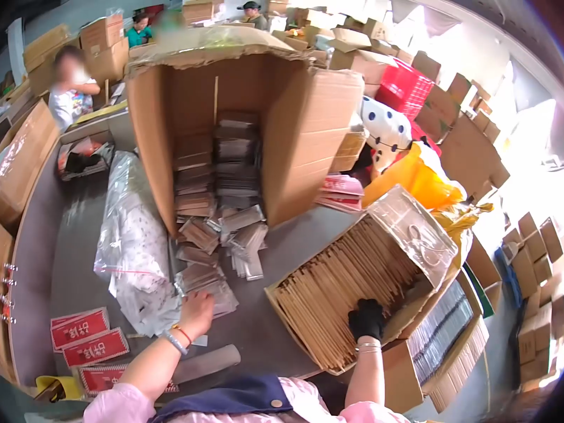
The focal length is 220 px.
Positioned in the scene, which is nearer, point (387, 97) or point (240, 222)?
point (240, 222)

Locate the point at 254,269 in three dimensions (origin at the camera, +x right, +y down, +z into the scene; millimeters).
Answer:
(-76, 162, 586)

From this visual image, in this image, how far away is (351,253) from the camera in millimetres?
614

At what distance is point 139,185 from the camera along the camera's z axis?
486mm

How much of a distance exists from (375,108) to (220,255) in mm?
1240

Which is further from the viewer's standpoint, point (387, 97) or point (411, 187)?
point (387, 97)

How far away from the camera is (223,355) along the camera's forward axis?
436 mm

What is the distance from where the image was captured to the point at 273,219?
609mm

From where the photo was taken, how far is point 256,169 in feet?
2.22

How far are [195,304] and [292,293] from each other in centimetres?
23.6

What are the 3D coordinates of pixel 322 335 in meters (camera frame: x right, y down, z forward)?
(0.102, 0.303, 0.461)

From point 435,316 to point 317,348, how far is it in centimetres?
57.4

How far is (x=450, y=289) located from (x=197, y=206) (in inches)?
41.63

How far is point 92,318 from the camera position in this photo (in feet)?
1.38

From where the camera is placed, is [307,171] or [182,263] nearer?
[307,171]

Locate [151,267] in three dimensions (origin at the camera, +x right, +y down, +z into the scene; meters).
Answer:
(-0.305, 0.131, 0.430)

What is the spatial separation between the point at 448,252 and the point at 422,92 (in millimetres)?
2061

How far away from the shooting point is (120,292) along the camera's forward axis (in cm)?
40.5

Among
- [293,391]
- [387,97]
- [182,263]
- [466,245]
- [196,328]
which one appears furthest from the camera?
[387,97]

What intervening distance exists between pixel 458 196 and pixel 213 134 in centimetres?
102.9

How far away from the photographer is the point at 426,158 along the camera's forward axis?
608 mm

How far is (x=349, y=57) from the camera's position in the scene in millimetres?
1432

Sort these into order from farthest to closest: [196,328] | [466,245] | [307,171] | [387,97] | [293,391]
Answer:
[387,97]
[466,245]
[307,171]
[196,328]
[293,391]
